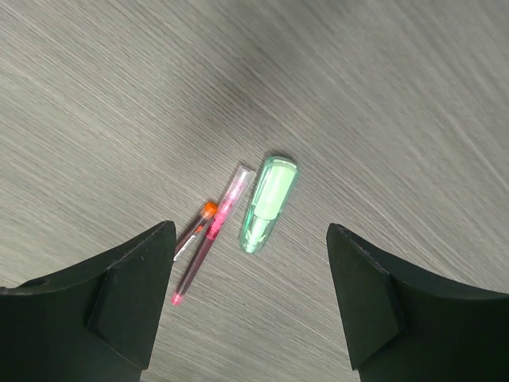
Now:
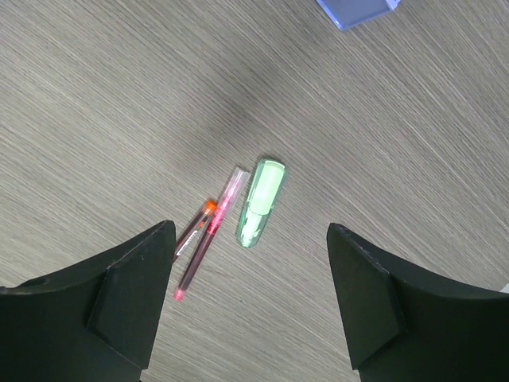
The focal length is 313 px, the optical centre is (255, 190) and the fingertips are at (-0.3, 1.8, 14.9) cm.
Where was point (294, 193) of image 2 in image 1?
[306, 194]
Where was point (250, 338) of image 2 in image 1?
[252, 339]
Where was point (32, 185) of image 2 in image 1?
[5, 185]
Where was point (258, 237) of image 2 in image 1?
[263, 242]
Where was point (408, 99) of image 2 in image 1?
[451, 85]
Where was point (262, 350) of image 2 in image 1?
[266, 350]
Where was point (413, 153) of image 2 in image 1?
[449, 150]
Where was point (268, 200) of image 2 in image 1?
[276, 205]
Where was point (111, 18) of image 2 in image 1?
out of view
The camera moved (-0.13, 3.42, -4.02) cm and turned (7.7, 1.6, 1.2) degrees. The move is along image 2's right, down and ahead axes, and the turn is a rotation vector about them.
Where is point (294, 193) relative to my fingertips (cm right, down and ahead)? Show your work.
Match in image 1: (306, 194)
Lens distortion: small
Corrected for the turn = (306, 194) rotated by (-7.7, -1.6, -1.2) degrees = (298, 235)
Shift in y = 235 - 193 = 42 px
Pixels from centre = 235 - 190 = 45 px
Depth = (focal length * move down - pixels from centre * move ahead) / shift = (313 * 3.42 - 45 * (-4.02)) / 42 = (1070.46 - (-180.9)) / 42 = 1251.36 / 42 = 29.8 cm
Right of the camera = (x - centre x) * depth / focal length = (294 - 255) * 29.8 / 313 = 3.7 cm
Down from the camera = (y - centre y) * depth / focal length = (193 - 190) * 29.8 / 313 = 0.3 cm
From the fingertips = (right, down, depth) - fingertips = (3.7, 0.3, 29.8) - (-0.3, 1.8, 14.9) = (4.0, -1.5, 14.9) cm
Would the fingertips close on that exact spot? no
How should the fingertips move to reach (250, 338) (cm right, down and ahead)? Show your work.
Match in image 1: (252, 339)
Lens distortion: small
Corrected for the turn = (252, 339) rotated by (-7.7, -1.6, -1.2) degrees = (246, 395)
Shift in y = 395 - 338 = 57 px
Pixels from centre = 395 - 190 = 205 px
Depth = (focal length * move down - pixels from centre * move ahead) / shift = (313 * 3.42 - 205 * (-4.02)) / 57 = (1070.46 - (-824.1)) / 57 = 1894.56 / 57 = 33.2 cm
Right of the camera = (x - centre x) * depth / focal length = (250 - 255) * 33.2 / 313 = -0.5 cm
Down from the camera = (y - centre y) * depth / focal length = (338 - 190) * 33.2 / 313 = 15.7 cm
From the fingertips = (right, down, depth) - fingertips = (-0.5, 15.7, 33.2) - (-0.3, 1.8, 14.9) = (-0.2, 13.9, 18.3) cm
Would the fingertips close on that exact spot? no
